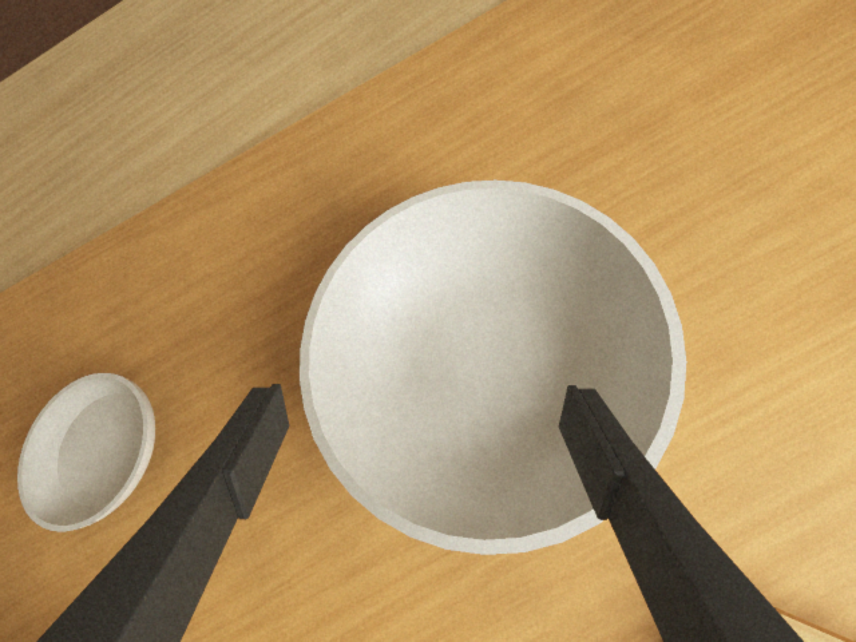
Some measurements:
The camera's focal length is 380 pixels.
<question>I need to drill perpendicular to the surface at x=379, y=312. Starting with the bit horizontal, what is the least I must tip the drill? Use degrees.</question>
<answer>Around 49 deg.</answer>
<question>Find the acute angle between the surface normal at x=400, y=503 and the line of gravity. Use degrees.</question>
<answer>Around 65 deg.</answer>
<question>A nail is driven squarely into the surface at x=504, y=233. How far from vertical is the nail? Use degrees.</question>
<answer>Around 48 deg.</answer>
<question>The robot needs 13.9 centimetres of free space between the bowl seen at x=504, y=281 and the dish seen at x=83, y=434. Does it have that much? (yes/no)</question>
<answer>No.</answer>
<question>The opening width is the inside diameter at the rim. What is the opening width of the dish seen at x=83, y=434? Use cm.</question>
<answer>Around 5.1 centimetres.</answer>
